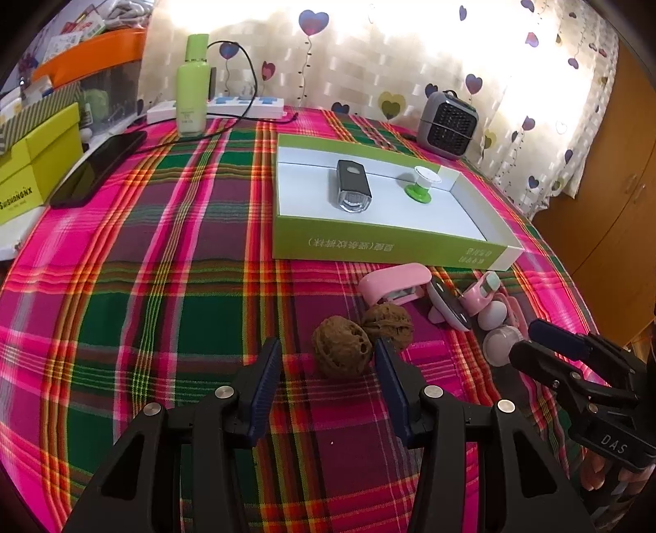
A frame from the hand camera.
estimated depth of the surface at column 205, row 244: 15.9 centimeters.
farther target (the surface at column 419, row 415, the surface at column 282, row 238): The surface at column 282, row 238.
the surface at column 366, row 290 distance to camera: 14.6 centimeters.
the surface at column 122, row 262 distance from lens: 13.4 centimeters.
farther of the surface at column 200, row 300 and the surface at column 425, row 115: The surface at column 425, row 115.
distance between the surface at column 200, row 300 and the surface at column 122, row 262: 7.4 centimeters.
